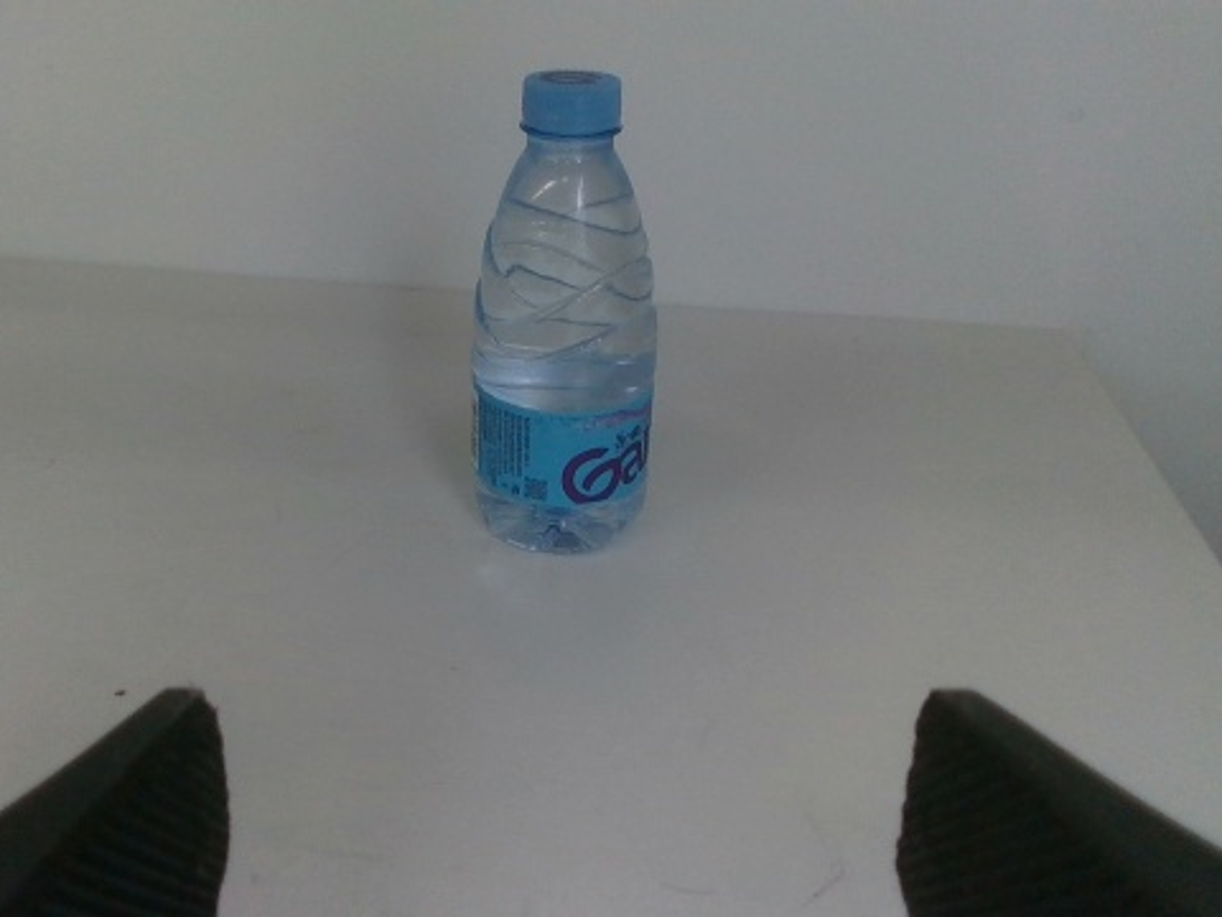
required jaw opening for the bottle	6.1cm
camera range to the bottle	38.1cm
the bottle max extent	16.6cm
